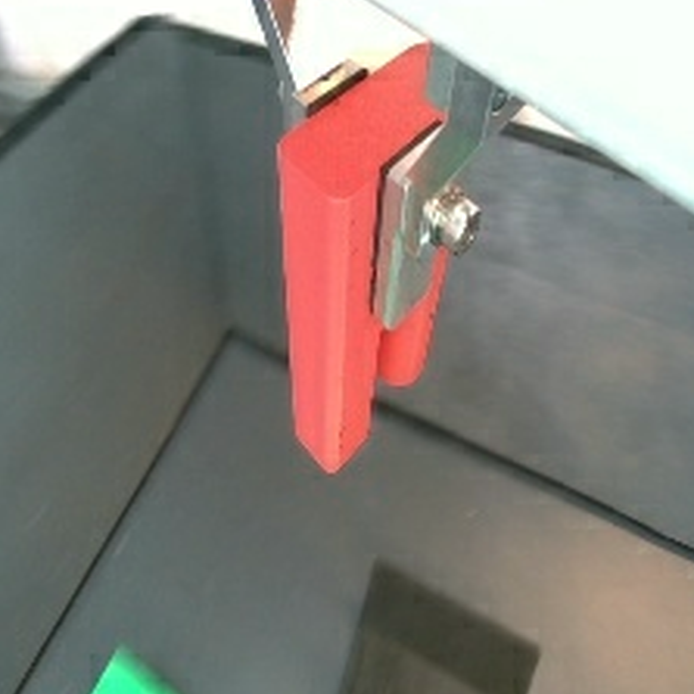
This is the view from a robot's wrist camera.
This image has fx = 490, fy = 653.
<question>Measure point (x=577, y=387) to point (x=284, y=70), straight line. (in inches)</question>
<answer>The actual distance between point (x=577, y=387) and point (x=284, y=70) is close to 14 in.</answer>
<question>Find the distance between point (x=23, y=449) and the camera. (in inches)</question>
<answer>In camera coordinates, point (x=23, y=449) has a depth of 14 in.</answer>
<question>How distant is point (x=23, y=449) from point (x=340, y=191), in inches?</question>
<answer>Straight-line distance, point (x=340, y=191) to point (x=23, y=449): 14 in.</answer>
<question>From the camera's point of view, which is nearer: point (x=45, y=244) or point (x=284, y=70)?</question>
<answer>Between point (x=45, y=244) and point (x=284, y=70), the lens is nearest to point (x=284, y=70).</answer>
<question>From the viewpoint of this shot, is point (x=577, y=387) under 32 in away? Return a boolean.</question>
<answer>true</answer>
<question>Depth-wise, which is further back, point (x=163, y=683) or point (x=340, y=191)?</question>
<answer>Between point (x=163, y=683) and point (x=340, y=191), the more distant from the lens is point (x=163, y=683).</answer>
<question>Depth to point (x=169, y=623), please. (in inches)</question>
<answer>The distance between the lens and point (x=169, y=623) is 14 in.</answer>
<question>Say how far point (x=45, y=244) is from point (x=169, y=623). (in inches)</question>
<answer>The direct distance between point (x=45, y=244) and point (x=169, y=623) works out to 10 in.</answer>
